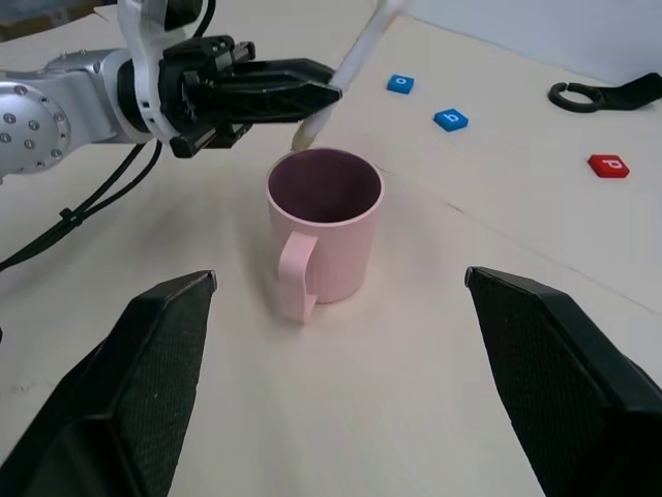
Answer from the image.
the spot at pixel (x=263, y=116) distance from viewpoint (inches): 9.4
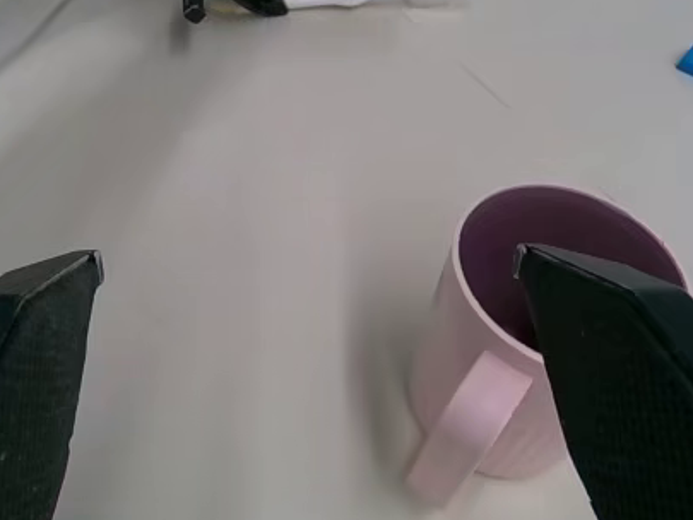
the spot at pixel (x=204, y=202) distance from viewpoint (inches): 14.5
